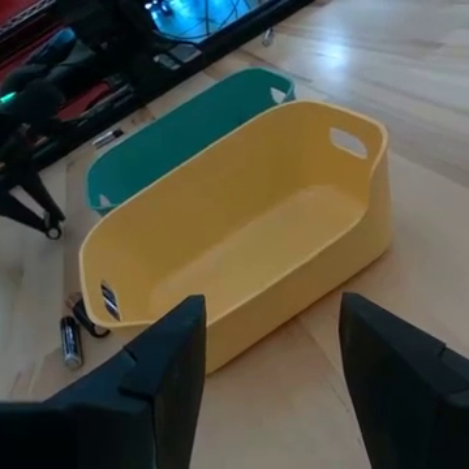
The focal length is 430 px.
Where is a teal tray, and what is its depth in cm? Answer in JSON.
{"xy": [167, 142], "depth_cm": 34.1}
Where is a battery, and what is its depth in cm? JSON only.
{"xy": [72, 340], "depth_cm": 26.5}
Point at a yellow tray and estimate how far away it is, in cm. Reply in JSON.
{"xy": [252, 229], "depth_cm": 26.7}
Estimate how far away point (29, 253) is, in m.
0.416
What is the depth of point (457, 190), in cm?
22.2
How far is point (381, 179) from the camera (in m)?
0.177
